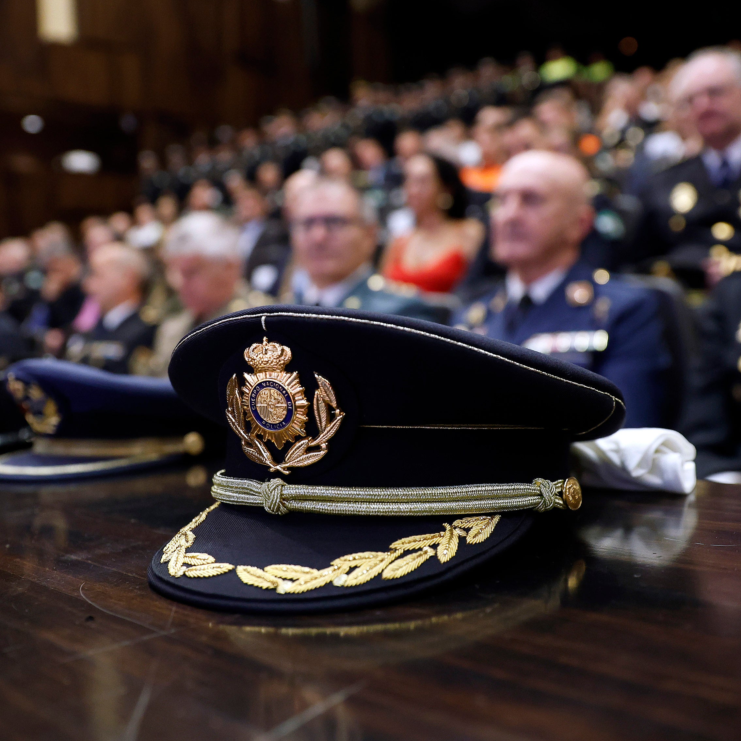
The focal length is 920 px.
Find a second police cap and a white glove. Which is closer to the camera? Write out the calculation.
Second police cap: at (367, 455), depth ≈ 54.1 cm
White glove: at (637, 461), depth ≈ 68.6 cm
Depths: 54.1 < 68.6
Closer to the camera: second police cap
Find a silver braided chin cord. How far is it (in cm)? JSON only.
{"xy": [396, 498], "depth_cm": 53.3}
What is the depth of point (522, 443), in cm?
56.4
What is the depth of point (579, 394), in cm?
55.0
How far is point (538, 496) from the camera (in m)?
0.554
